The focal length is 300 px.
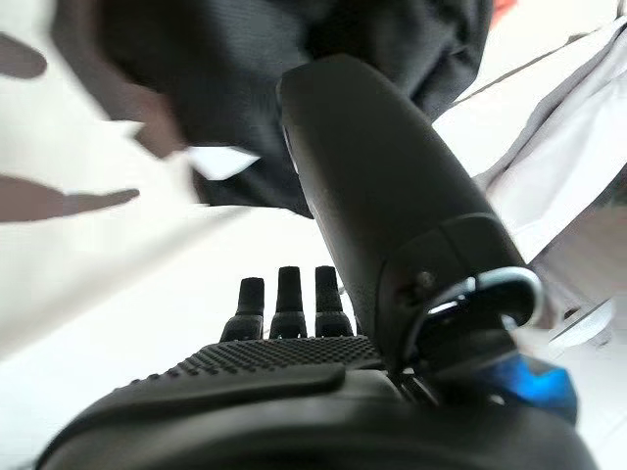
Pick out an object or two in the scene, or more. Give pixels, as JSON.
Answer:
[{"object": "black garment", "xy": [224, 89]}]

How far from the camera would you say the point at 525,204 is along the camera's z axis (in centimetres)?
55.6

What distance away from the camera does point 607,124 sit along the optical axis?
0.485 meters
